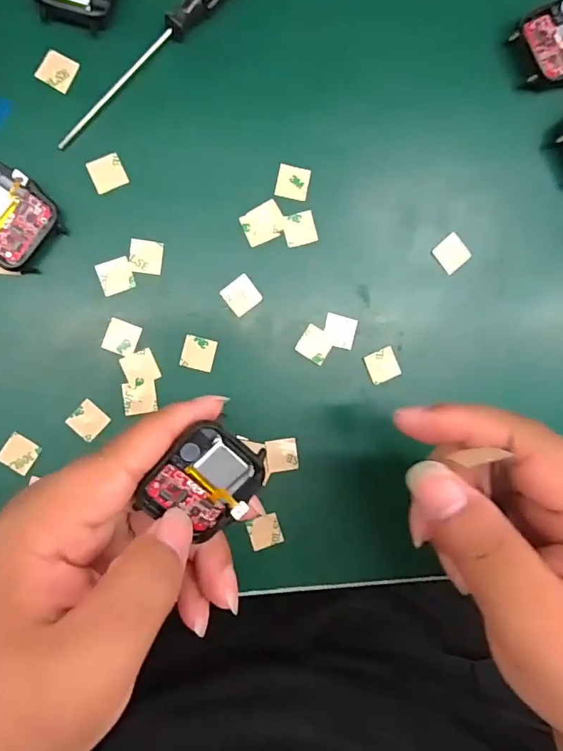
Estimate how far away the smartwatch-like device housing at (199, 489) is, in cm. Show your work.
Edge pixels: (218, 420), (158, 519)
Actual span ≈ 4.4 cm
Apparent span = √((218 - 158)² + (519 - 420)²) = 116 px
Focal length ≈ 490 px
Distance from the camera = focal length × actual span / apparent span = 490 × 4.4 / 116 = 18.6 cm
